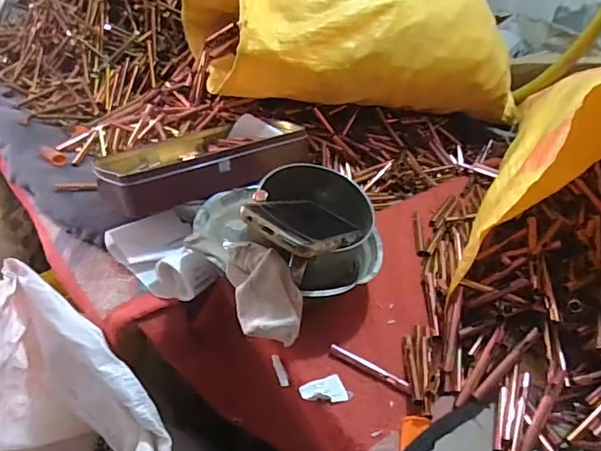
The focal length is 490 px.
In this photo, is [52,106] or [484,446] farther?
[52,106]

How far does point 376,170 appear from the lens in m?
0.802

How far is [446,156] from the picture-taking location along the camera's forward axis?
0.876 meters

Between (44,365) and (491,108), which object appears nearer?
(44,365)

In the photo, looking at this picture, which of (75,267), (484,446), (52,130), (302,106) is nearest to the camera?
(484,446)

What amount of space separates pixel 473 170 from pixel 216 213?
0.452 meters

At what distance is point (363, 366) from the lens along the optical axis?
0.483m

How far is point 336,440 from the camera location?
436mm

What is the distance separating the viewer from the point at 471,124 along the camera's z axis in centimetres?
97.1

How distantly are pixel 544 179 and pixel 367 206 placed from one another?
0.185 meters

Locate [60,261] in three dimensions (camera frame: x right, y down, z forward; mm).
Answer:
(-295, 44, 610)

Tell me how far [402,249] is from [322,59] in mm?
282

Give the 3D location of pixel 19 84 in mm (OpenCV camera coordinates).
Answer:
(-546, -274, 961)

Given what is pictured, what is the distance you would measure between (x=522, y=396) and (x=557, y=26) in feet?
2.681

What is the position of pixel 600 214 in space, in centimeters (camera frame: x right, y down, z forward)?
(34.2, -1.3, 56.4)

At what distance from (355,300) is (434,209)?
0.232 meters

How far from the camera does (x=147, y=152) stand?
2.295 feet

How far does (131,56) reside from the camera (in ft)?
3.042

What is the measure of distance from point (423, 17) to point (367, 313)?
0.443 m

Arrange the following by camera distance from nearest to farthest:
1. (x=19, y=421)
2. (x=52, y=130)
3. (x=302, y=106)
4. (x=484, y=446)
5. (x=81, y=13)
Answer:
(x=484, y=446), (x=19, y=421), (x=302, y=106), (x=52, y=130), (x=81, y=13)

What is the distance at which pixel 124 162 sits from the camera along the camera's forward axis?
67.9cm

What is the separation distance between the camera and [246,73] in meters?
0.669

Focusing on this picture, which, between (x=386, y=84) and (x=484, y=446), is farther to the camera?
(x=386, y=84)
